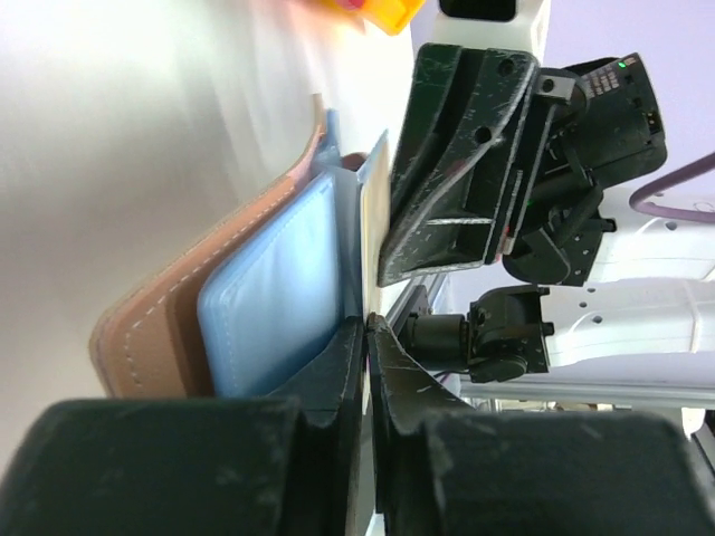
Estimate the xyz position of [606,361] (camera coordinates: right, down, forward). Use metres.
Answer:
(0.425, 0.162, 0.758)

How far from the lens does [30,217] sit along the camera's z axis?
0.13 meters

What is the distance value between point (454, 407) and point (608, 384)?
2.732 feet

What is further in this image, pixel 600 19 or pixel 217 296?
pixel 600 19

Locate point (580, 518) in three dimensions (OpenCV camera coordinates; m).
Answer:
(0.014, 0.017, 0.029)

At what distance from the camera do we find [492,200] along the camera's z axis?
215 mm

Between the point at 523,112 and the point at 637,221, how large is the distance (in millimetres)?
161

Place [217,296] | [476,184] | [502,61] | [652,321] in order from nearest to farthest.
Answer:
[217,296], [502,61], [476,184], [652,321]

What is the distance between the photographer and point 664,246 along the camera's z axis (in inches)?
12.10

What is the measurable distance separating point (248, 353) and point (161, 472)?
0.05 metres

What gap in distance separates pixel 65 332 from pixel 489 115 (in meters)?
0.18

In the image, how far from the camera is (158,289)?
2.73 inches

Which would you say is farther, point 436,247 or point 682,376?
point 682,376

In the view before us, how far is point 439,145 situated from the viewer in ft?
0.66

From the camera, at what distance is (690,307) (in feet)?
1.20

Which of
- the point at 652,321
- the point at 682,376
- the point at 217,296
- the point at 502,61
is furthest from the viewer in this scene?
the point at 682,376

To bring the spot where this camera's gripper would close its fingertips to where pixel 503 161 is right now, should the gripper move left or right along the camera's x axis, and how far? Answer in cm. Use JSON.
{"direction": "right", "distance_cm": 6.7}

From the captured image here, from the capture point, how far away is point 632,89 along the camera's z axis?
9.74 inches

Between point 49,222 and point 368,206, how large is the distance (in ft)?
0.32

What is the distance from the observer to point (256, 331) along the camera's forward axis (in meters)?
0.08

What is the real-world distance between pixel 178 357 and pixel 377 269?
10.3cm

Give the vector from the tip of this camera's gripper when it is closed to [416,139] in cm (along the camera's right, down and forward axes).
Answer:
(2.3, -7.9, 5.1)

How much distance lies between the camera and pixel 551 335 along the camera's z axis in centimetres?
40.1

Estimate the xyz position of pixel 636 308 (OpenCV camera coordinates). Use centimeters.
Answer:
(24.2, 3.5, 38.3)

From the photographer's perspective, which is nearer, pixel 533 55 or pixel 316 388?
pixel 316 388

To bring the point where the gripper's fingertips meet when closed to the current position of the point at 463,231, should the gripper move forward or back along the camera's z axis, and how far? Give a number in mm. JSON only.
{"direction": "forward", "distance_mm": 75}

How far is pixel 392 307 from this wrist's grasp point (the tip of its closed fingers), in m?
0.32
